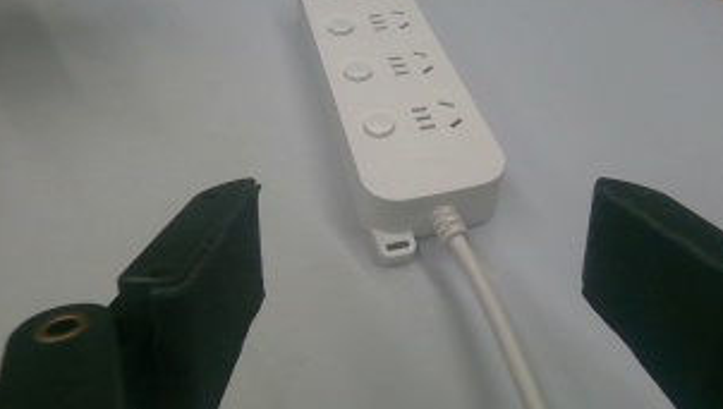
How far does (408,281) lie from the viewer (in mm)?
232

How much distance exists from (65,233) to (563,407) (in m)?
0.231

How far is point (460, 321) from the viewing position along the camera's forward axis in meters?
0.220

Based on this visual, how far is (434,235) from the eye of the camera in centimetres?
24.4

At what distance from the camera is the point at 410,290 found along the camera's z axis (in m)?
0.229

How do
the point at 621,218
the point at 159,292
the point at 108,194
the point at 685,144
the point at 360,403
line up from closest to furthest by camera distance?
1. the point at 159,292
2. the point at 621,218
3. the point at 360,403
4. the point at 108,194
5. the point at 685,144

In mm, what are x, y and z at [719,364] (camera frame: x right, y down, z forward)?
(49, 22, 72)

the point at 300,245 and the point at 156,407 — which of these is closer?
the point at 156,407

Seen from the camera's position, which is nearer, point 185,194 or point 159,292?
point 159,292

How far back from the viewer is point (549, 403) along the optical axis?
0.200 metres

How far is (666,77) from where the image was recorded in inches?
12.47

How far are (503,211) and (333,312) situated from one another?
0.320 ft

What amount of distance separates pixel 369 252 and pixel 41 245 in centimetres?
15.3

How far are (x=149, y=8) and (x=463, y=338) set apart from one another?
12.20 inches

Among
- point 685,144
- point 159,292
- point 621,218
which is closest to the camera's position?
point 159,292

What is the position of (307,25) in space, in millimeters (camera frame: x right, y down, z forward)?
(-32, -109, 309)

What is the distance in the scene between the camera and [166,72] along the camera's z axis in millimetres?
319

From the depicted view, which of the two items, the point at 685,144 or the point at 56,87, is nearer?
the point at 685,144

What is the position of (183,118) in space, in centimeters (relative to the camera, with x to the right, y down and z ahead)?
(-10.1, -4.9, 29.4)

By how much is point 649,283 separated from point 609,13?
33.9 centimetres

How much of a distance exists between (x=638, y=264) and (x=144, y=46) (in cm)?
33.1

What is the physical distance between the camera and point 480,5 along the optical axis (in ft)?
1.199

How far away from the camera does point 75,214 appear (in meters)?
0.253
